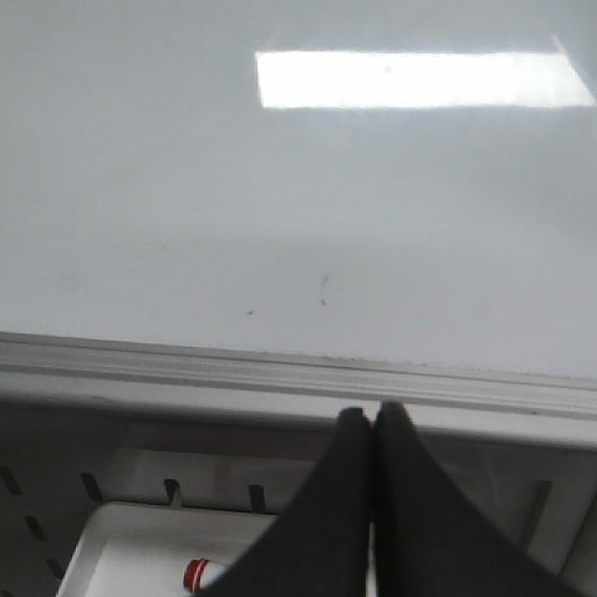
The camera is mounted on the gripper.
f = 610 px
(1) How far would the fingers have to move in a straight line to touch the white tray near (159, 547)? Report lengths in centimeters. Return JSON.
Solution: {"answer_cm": 23.6}
